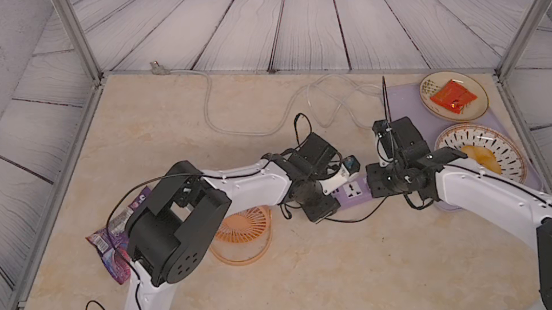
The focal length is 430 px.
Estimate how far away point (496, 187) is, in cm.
56.3
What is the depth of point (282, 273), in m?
0.875
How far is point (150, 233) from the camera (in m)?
0.534
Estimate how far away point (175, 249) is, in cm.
51.7
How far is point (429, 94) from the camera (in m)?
1.163
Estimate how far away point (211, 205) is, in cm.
52.5
